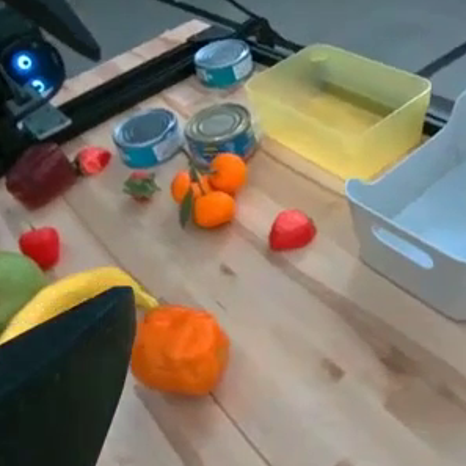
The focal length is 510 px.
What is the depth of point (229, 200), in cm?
51.5
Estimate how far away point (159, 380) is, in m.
0.36
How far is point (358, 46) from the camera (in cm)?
262.5
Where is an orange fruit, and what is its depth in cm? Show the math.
Location: (215, 204)
Edges: (193, 209), (234, 209)
Apparent size = 234 - 193 = 41 px
Actual size ≈ 4.0 cm
Depth = focal length · actual size / apparent size = 510 · 4.0 / 41 = 49.8 cm
